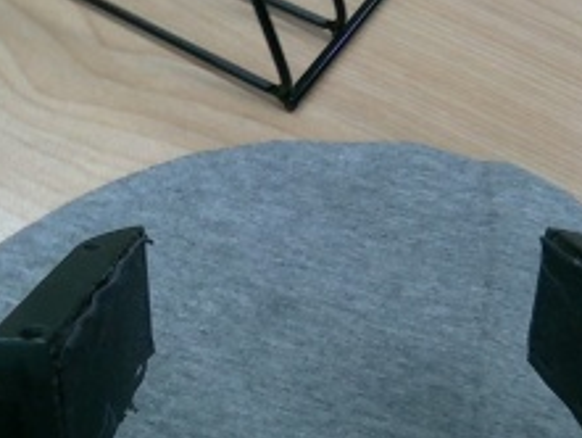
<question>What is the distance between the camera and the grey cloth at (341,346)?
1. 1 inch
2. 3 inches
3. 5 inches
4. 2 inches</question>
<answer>3. 5 inches</answer>
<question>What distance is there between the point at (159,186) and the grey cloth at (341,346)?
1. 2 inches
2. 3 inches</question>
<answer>1. 2 inches</answer>
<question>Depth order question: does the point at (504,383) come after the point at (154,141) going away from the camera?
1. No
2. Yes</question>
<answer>1. No</answer>
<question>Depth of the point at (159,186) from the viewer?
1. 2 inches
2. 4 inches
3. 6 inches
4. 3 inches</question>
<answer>3. 6 inches</answer>
